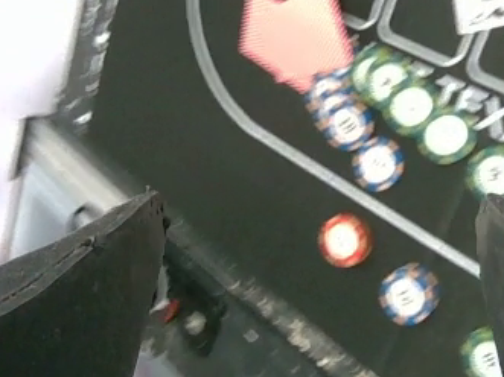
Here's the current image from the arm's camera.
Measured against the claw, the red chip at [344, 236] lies right.
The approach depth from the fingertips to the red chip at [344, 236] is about 162 millimeters.
